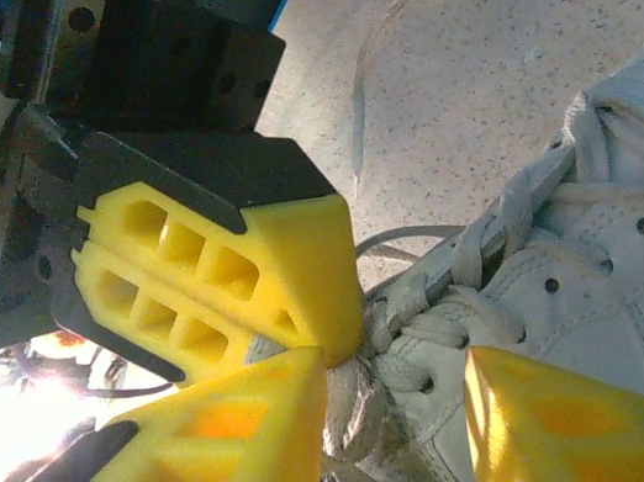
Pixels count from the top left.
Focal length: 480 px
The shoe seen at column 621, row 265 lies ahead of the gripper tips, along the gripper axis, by 1.0 in.
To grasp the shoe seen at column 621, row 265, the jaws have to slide right.
